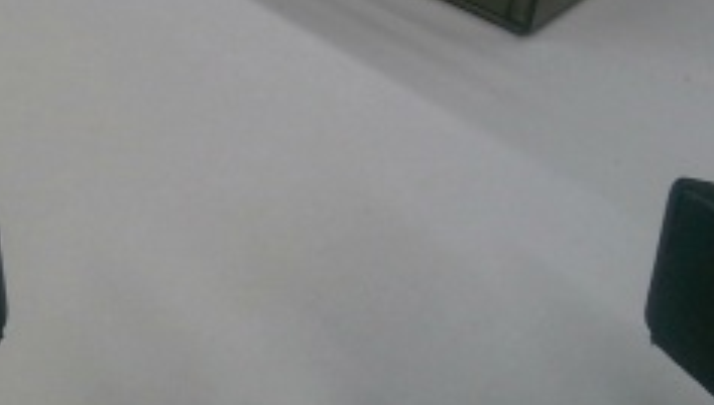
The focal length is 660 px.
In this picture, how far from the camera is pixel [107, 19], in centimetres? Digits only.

23.5

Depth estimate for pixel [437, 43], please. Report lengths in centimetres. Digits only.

22.5

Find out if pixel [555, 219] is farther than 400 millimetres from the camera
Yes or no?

No

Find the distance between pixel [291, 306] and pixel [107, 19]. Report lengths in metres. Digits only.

0.147

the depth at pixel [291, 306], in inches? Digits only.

6.1

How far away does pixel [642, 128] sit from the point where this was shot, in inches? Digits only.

7.8

